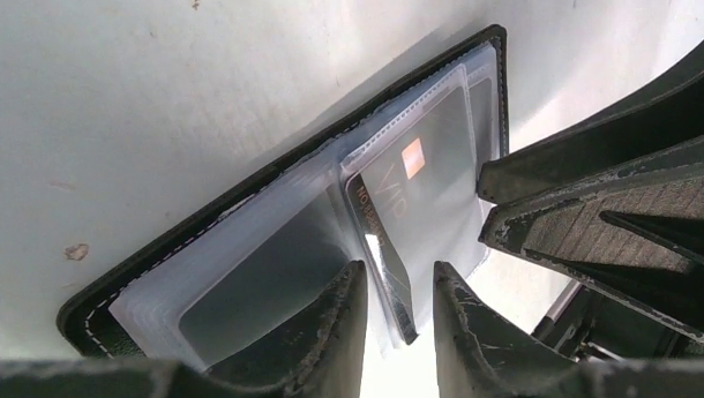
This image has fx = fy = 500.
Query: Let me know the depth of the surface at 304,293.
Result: 14.4 cm
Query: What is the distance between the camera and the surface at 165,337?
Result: 11.7 cm
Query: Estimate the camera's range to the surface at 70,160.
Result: 9.8 cm
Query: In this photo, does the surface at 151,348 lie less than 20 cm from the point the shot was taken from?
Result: Yep
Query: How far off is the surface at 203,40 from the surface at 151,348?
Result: 6.9 cm
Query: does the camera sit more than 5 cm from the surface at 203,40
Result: Yep
